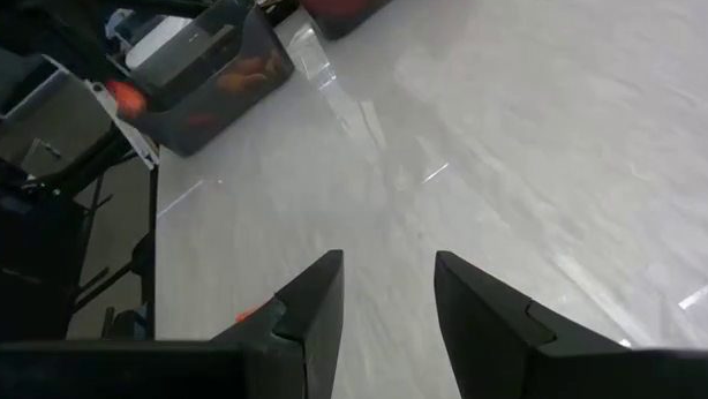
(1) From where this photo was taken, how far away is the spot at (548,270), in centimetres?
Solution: approximately 19 centimetres
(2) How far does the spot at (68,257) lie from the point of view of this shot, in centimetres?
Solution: approximately 228 centimetres
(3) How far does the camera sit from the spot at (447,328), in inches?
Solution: approximately 4 inches
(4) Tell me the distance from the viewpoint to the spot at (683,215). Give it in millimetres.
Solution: approximately 170 millimetres
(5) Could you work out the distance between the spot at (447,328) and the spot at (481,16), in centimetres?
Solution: approximately 32 centimetres
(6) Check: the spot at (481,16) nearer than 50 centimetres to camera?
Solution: yes
